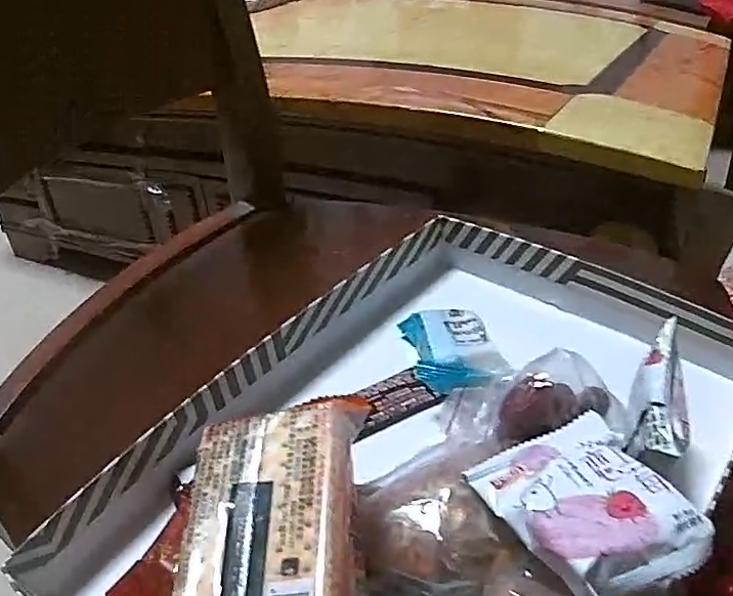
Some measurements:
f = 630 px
Prompt: What is the true 3D distance from pixel column 261, row 505 to pixel column 641, row 449 in centimeters?
Response: Somewhere around 15 centimeters.

Prompt: Give the depth of pixel column 233, row 159 relative to the camera. (Unit: centimeters)
Response: Roughly 52 centimeters from the viewpoint.

Prompt: nearer the camera? pixel column 641, row 449 or pixel column 200, row 509
Response: Looks like pixel column 200, row 509.

